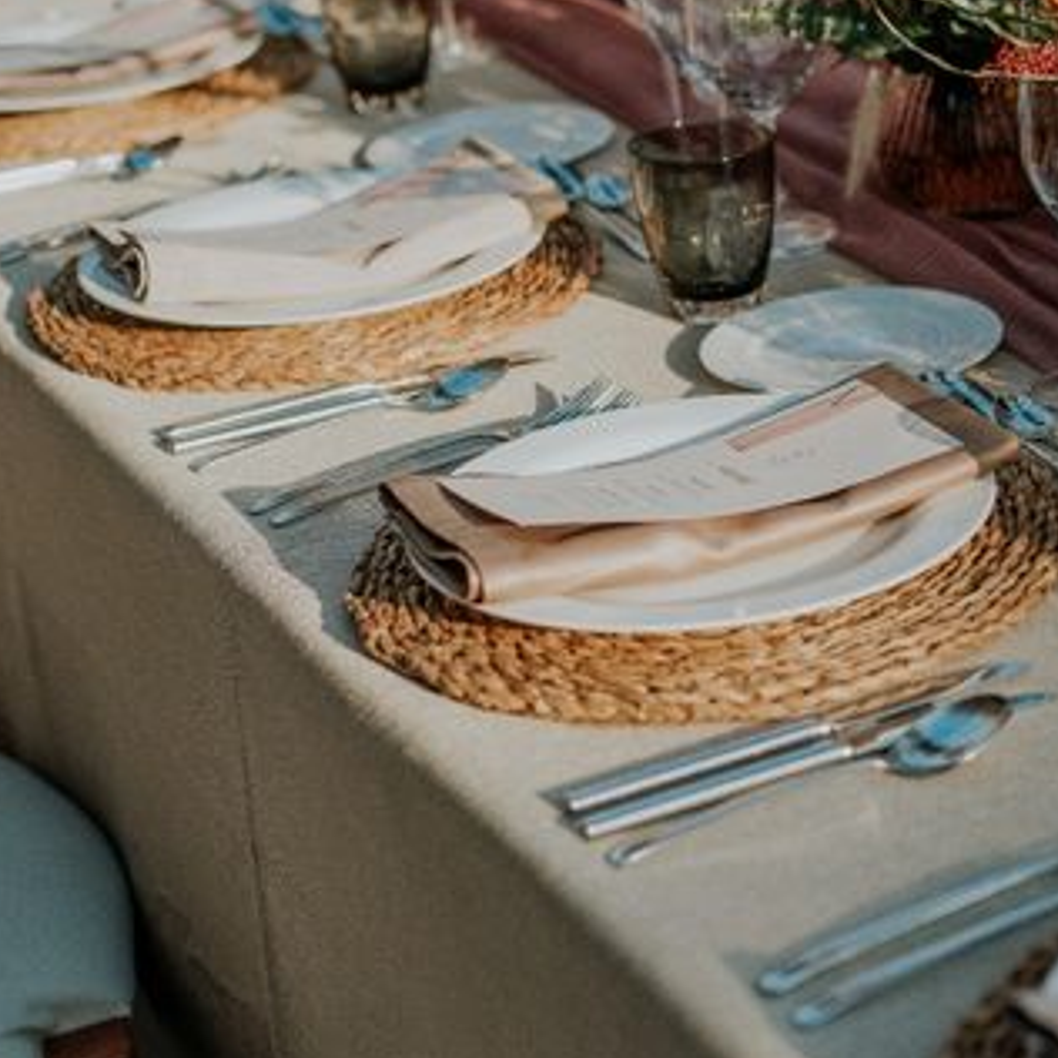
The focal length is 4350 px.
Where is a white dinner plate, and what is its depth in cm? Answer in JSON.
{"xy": [734, 584], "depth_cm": 212.4}
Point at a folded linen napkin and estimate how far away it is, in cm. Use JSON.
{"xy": [691, 497], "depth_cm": 217.1}
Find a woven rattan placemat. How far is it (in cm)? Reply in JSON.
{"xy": [728, 657], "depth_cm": 207.0}
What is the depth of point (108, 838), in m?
2.679
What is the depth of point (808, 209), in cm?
277.2
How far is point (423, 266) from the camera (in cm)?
259.3
